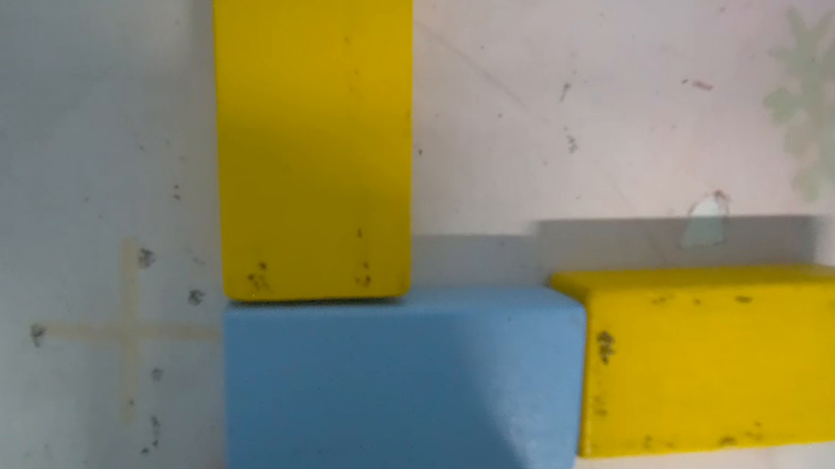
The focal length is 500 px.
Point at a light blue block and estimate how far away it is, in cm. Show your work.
Pixel: (429, 384)
Edge pixels: (225, 397), (582, 374)
Apparent size = √((582 − 225)² + (397 − 374)²) = 358 px
Actual size ≈ 5.7 cm
Distance from the camera = focal length × actual size / apparent size = 500 × 5.7 / 358 = 8.0 cm
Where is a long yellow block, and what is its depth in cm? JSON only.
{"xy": [726, 355], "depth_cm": 8.6}
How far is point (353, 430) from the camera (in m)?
0.079
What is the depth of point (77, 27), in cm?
8.1
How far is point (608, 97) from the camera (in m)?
0.092
